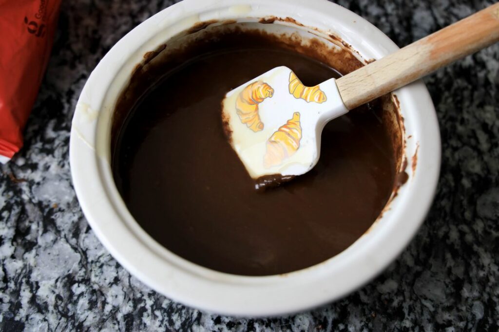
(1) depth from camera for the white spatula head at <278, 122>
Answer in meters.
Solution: The depth is 0.427 m.
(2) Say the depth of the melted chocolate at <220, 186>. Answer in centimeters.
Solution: 42.3 cm from the camera.
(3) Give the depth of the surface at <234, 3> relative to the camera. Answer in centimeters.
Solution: It's about 42.9 cm away.
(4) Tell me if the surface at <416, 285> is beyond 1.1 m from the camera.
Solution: No.
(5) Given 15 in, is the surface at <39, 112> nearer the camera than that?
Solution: No.
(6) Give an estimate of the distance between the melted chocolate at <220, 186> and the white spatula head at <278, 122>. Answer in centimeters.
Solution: Looks like 5.1 cm.
